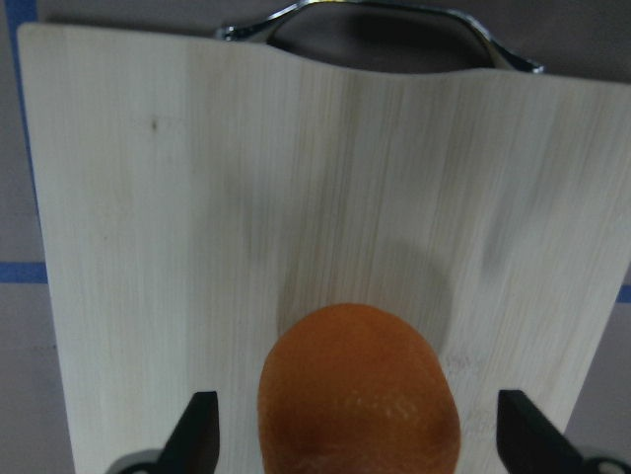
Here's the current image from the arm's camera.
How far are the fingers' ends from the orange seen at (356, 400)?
0.023 meters

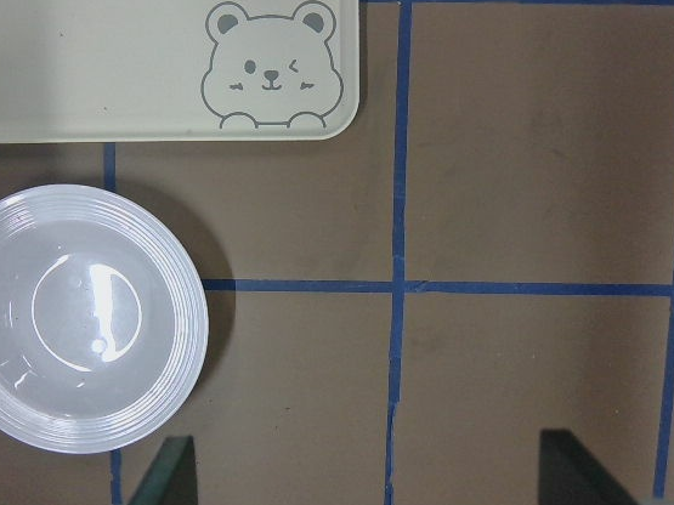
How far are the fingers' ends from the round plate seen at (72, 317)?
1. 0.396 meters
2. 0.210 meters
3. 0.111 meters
1.

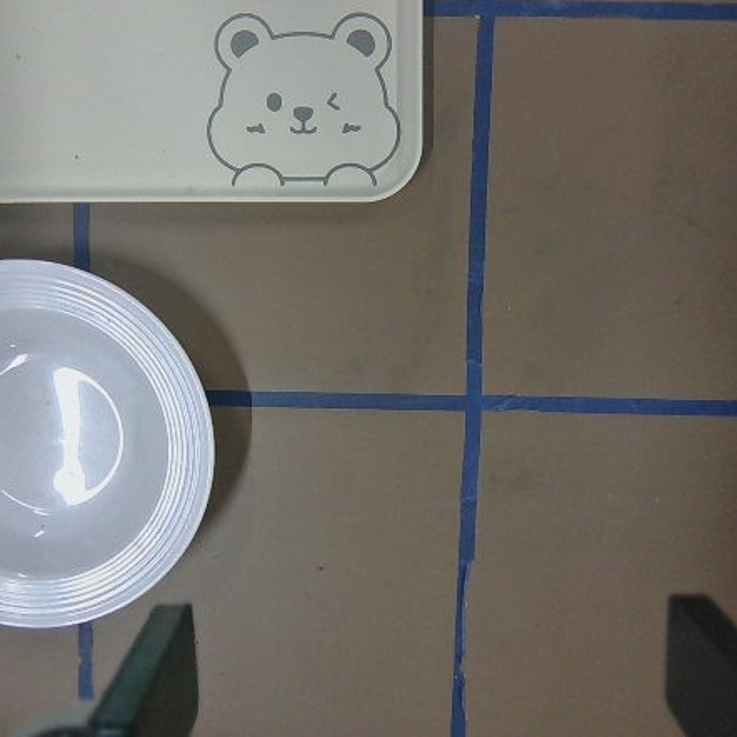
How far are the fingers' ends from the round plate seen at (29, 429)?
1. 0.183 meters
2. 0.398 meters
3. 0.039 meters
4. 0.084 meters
2.

